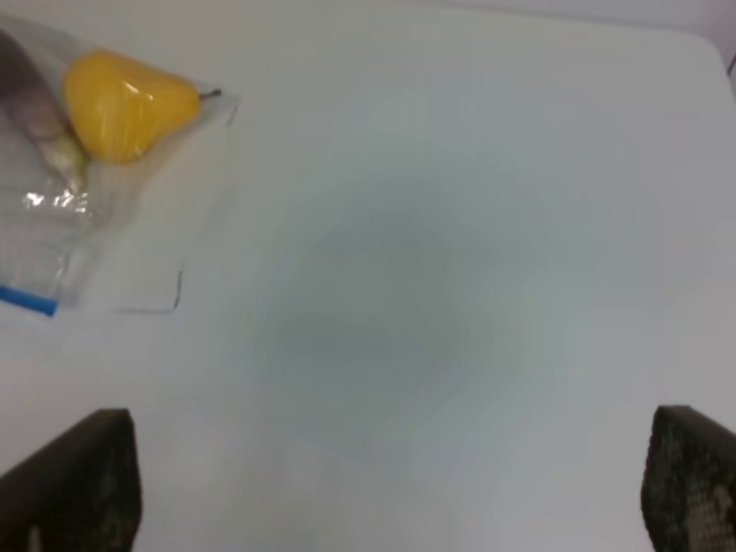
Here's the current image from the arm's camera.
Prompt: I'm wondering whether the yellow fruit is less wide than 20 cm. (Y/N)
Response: Y

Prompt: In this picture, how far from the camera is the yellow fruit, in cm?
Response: 48.1 cm

